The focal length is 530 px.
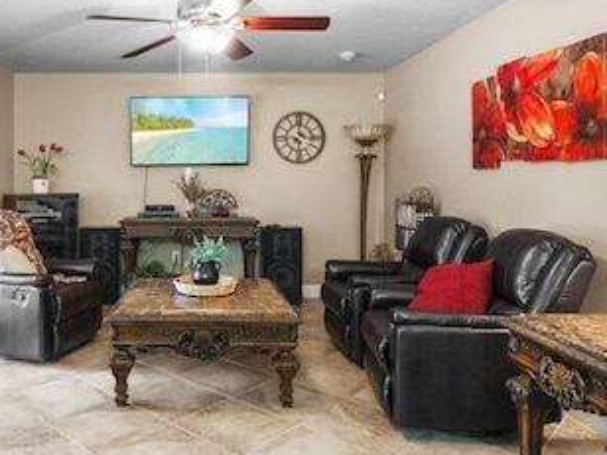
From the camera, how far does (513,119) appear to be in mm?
3720

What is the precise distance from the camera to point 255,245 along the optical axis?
526 centimetres

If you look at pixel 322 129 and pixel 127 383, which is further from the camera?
pixel 322 129

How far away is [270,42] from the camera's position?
4382mm

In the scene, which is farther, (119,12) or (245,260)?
(245,260)

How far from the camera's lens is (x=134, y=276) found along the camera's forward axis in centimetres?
522

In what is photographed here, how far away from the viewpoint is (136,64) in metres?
5.02

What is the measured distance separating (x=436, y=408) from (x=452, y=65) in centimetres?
281

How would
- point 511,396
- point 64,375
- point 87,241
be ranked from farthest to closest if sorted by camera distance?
point 87,241 > point 64,375 > point 511,396

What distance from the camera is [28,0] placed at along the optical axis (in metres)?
3.04

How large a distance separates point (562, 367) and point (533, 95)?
6.47 feet

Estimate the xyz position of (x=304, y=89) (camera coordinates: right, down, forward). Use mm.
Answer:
(-27, -1520, 5756)

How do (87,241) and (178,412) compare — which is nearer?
(178,412)

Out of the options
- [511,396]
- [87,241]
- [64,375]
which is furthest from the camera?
[87,241]

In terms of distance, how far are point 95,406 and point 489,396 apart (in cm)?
205

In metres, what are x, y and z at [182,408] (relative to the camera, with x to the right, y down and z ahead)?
(-0.71, 1.02, 2.98)

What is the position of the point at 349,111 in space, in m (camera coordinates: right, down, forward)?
(0.46, -1.29, 5.89)

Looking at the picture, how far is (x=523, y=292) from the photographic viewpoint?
3.09m

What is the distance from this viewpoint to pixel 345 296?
383 centimetres

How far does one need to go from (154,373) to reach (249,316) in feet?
3.05

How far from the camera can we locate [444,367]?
2.78 metres

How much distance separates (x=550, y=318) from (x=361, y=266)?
2081 millimetres

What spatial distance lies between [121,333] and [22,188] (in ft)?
10.7
